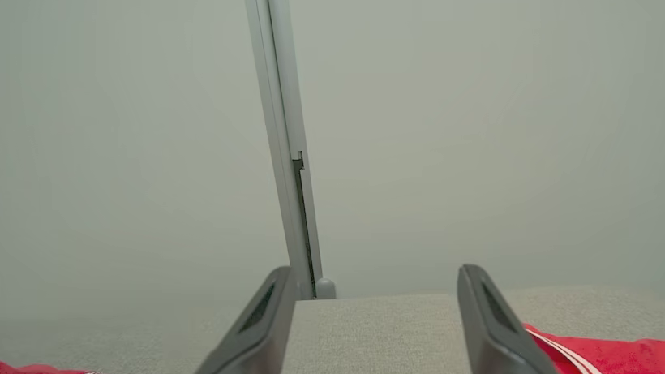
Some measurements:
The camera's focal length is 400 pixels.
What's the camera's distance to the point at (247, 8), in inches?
27.8 inches

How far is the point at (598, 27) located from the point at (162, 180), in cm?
80.1 centimetres

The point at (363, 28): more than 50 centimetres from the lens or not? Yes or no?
Yes

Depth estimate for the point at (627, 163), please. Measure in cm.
67.5 centimetres

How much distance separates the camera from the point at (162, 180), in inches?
31.1 inches

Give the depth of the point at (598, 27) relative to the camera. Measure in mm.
639 millimetres

